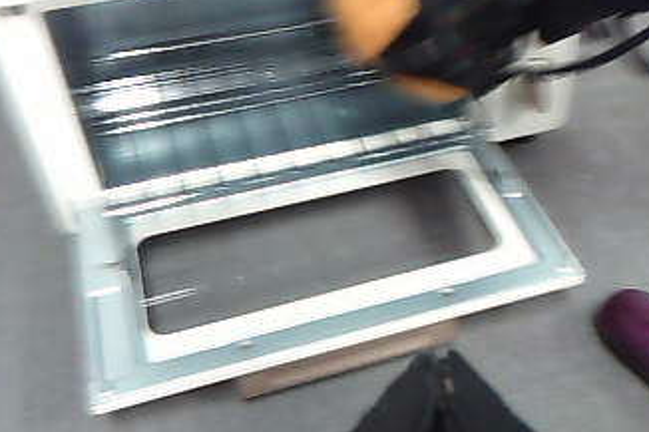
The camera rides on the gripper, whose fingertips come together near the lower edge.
**Question:** How far do I need to slide sideways to line up with the eggplant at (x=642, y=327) (centimetres)?
**Answer:** right: 12.0

**Question:** How far in front of the tool tip does the eggplant sit along the tool axis, ignoring sideways offset (centimetres)? Digits only.
**Answer:** 36.8

